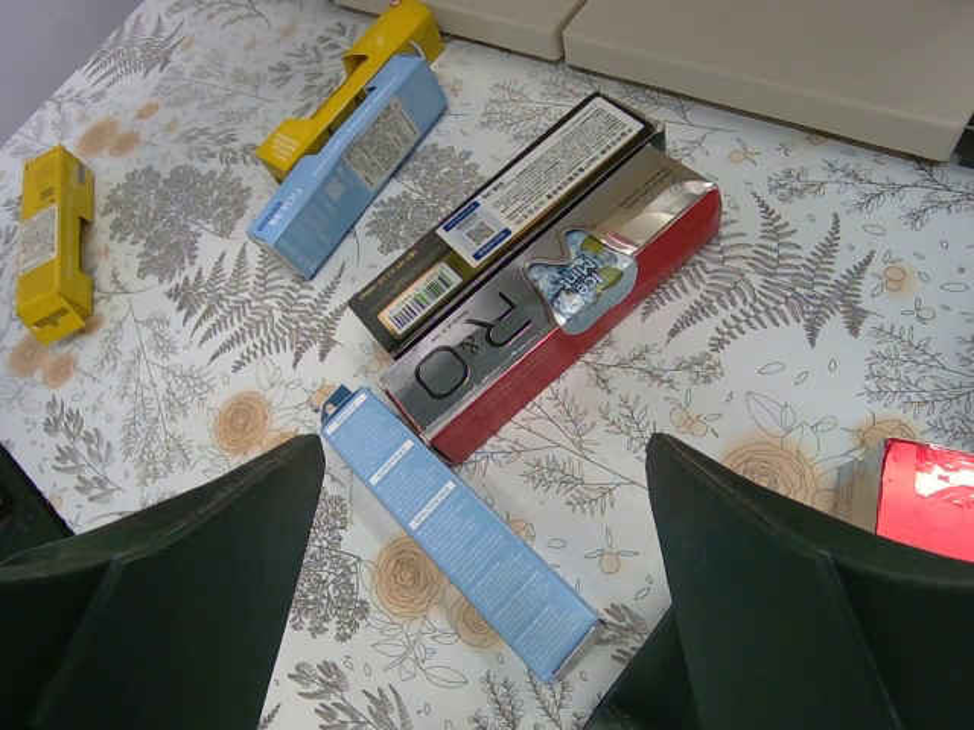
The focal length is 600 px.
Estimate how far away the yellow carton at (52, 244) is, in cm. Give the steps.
Actual size ~ 4.2 cm
Edge pixels: (19, 244), (79, 244)
Apparent size = 79 - 19 = 60 px
Distance = focal length * actual size / apparent size = 600 * 4.2 / 60 = 42.0 cm
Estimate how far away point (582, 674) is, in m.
0.26
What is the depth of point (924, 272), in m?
0.28
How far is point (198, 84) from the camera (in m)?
0.53
